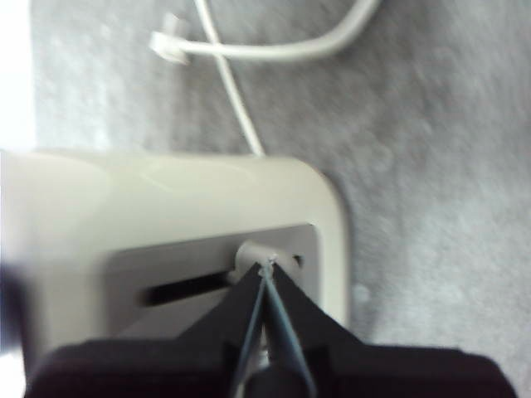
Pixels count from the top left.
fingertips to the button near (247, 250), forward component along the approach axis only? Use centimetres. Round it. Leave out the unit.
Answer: 2
